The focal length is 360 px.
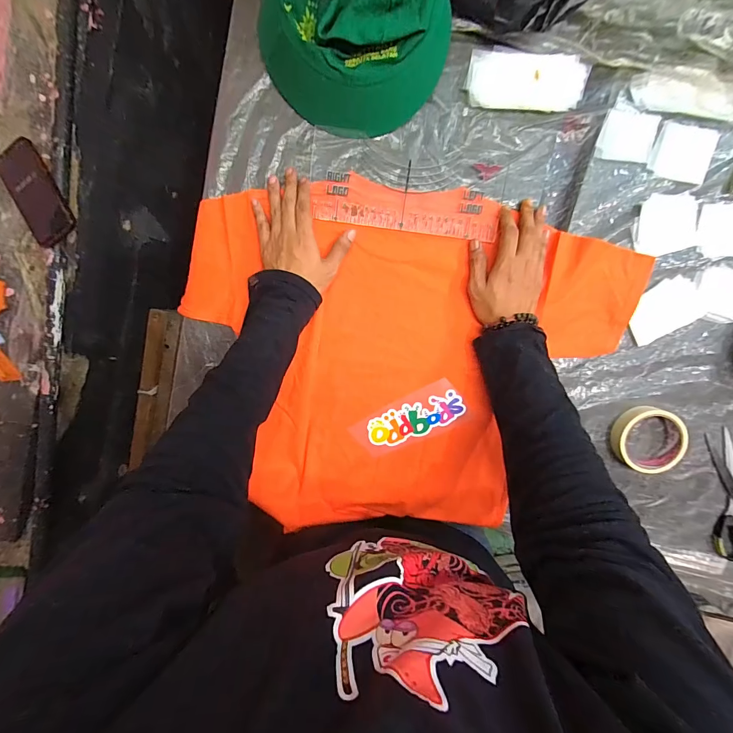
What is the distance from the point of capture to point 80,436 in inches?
31.55

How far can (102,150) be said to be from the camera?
662 millimetres

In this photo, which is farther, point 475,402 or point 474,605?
point 475,402

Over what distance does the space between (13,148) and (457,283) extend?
2.433 ft

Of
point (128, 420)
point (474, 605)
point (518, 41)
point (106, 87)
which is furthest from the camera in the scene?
point (128, 420)

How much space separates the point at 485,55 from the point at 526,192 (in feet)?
0.568

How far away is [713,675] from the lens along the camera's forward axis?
0.736ft

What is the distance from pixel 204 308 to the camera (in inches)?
20.17

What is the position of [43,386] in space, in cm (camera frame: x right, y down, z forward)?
(-59.6, 3.7, 65.9)

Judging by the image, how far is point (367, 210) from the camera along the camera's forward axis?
0.484 meters

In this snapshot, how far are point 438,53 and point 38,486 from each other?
3.249 feet

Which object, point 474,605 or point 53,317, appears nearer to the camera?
point 474,605

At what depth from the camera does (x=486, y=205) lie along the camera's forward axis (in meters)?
0.480

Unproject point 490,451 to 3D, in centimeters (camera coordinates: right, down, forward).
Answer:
(18.3, 12.6, 52.8)

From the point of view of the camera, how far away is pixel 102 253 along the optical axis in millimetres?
736

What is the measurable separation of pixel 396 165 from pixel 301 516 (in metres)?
0.498

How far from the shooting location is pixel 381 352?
1.714 ft

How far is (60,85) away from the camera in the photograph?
563 millimetres

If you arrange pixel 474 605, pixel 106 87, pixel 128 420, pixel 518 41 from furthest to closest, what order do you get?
pixel 128 420 → pixel 106 87 → pixel 518 41 → pixel 474 605

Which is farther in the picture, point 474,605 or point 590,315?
point 590,315

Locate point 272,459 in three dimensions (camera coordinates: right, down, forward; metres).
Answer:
(-0.143, 0.141, 0.540)

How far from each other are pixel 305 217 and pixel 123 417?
78.1 cm

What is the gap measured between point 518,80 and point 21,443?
1.023 metres
